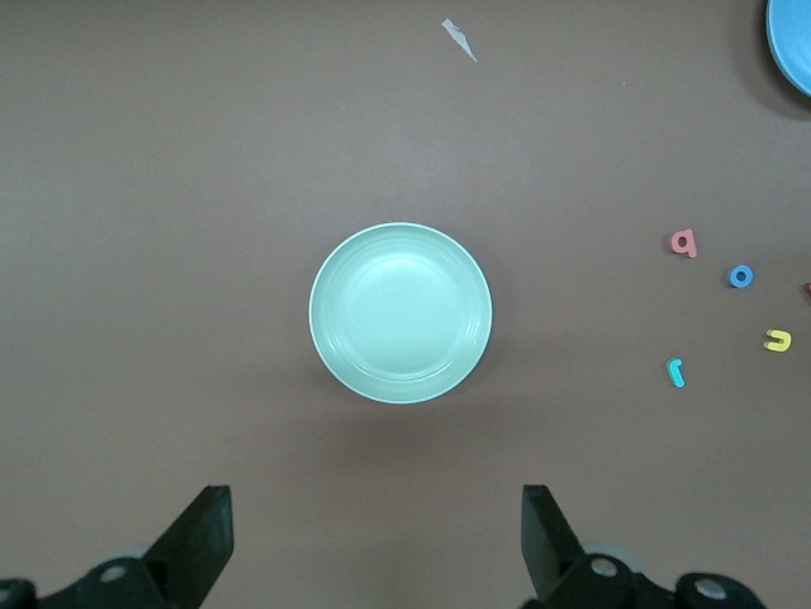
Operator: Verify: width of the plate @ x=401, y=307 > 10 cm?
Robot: Yes
